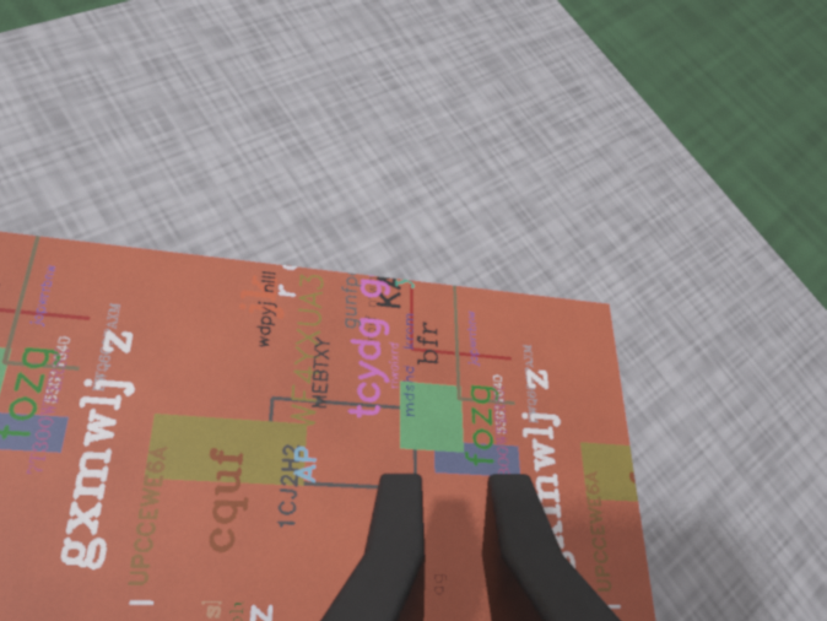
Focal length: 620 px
Looking at the fingertips, which is closer: pixel (239, 401) or pixel (517, 113)?
pixel (239, 401)

Say how far the tool tip is from the book.
around 0.055 meters

What is the fingertip distance to pixel (633, 576)?
around 0.070 meters

